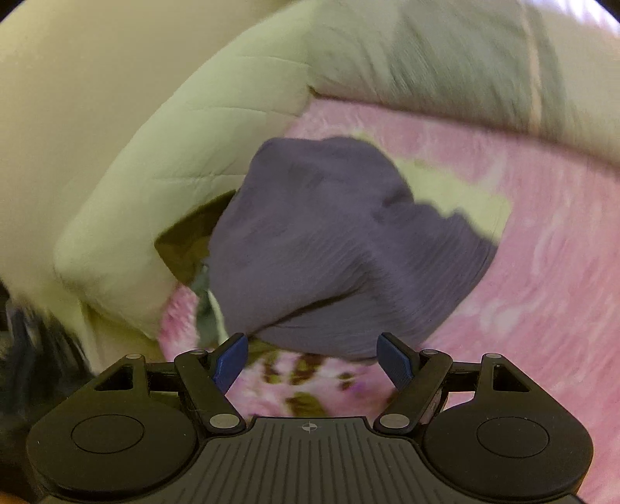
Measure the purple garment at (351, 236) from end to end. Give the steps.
True span: about 32.4 cm
Opposite edges: (268, 342), (400, 175)
Span in pixels = sqrt((400 - 268)^2 + (342 - 175)^2) = 213 px
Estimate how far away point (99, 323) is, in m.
0.621
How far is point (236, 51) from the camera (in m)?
0.590
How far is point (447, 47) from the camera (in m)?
0.406
